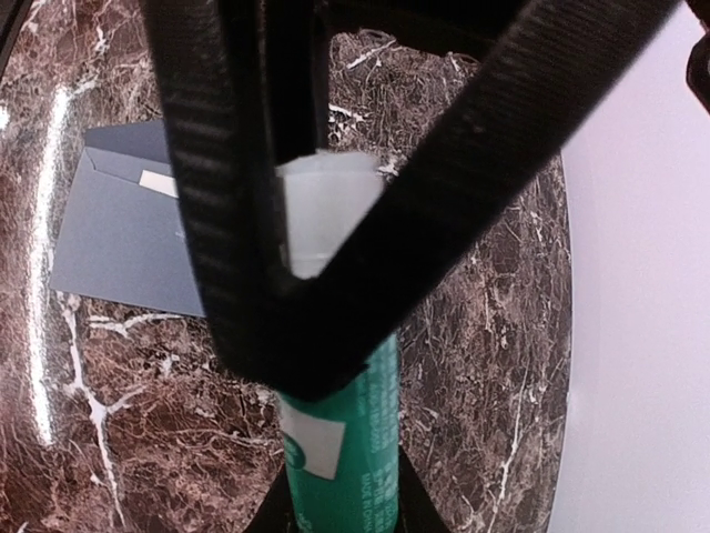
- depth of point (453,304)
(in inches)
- 15.2 inches, roughly.
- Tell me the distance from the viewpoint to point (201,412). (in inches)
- That's 10.4 inches.
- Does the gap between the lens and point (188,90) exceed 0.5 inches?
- yes
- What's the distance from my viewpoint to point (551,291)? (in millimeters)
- That's 476 millimeters.
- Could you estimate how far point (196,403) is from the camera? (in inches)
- It's roughly 10.4 inches from the lens.
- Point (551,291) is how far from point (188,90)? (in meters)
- Close to 0.541 meters.
